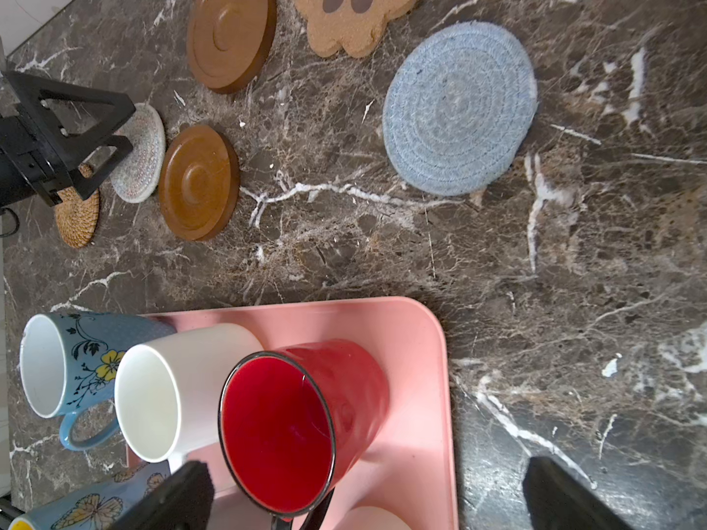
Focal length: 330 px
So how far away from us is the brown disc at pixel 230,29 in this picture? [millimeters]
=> 318 millimeters
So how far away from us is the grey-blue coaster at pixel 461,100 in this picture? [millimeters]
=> 223 millimeters
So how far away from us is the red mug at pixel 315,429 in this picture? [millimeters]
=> 257 millimeters
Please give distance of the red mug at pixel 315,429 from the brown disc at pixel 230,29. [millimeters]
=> 356 millimeters
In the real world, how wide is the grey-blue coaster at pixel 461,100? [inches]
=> 4.1 inches
